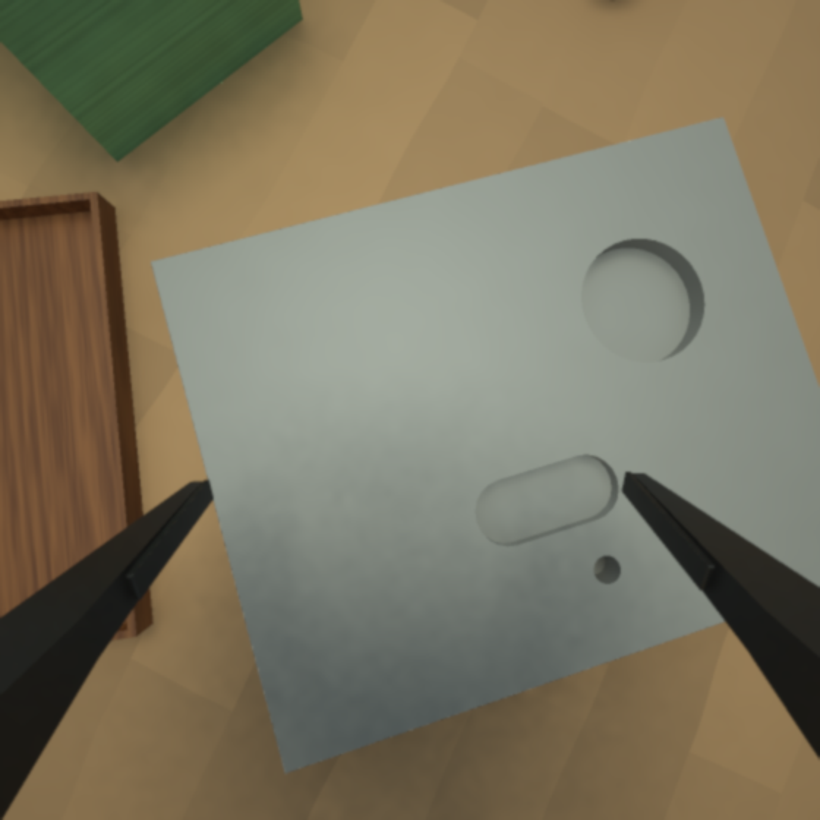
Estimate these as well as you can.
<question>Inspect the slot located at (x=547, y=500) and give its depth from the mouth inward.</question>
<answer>5 millimeters</answer>
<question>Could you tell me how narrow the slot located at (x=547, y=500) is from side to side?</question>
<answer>23 millimeters</answer>
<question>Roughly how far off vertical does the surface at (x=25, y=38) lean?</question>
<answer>0 degrees</answer>
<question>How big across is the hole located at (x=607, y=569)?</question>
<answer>10 millimeters</answer>
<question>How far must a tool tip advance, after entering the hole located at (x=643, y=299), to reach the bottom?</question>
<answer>8 millimeters</answer>
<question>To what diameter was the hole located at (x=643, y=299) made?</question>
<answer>46 millimeters</answer>
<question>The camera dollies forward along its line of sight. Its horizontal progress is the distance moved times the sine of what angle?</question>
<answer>5 degrees</answer>
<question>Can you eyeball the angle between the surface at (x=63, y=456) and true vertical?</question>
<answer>90 degrees</answer>
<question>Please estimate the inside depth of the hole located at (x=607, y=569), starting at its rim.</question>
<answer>11 millimeters</answer>
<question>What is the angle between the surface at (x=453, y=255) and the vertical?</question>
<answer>90 degrees</answer>
